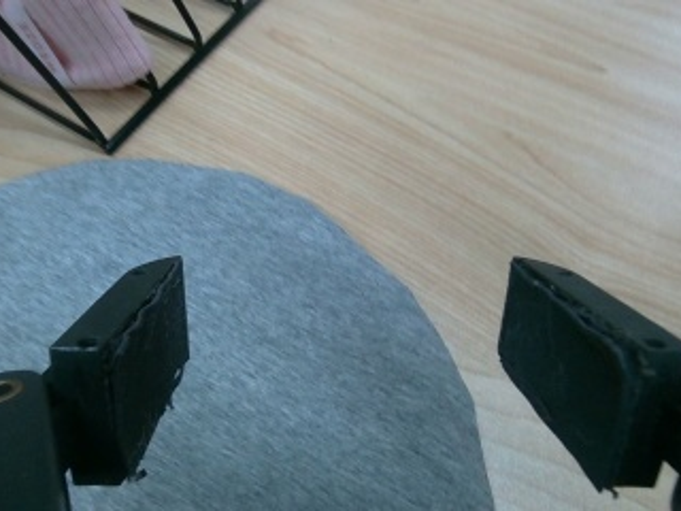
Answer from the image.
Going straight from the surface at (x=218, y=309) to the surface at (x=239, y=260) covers 0.7 in.
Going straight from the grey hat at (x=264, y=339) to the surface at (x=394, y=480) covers 2.2 in.
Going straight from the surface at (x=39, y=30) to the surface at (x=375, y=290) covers 6.1 in.
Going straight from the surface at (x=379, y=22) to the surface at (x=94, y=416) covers 8.4 in.
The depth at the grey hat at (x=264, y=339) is 5.8 in.
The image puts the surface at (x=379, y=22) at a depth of 8.6 in.
